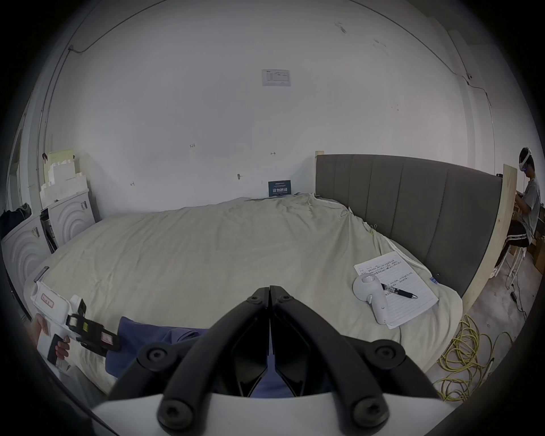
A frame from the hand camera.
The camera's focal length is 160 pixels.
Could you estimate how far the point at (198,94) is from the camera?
~90.5 cm

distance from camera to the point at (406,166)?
~36.1 cm

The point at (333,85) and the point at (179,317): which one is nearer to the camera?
the point at (179,317)

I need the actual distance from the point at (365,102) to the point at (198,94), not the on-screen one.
~143.4 cm

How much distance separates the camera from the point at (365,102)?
~106.8 cm

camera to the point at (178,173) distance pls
~109.7 cm

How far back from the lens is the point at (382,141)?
~122.1 cm

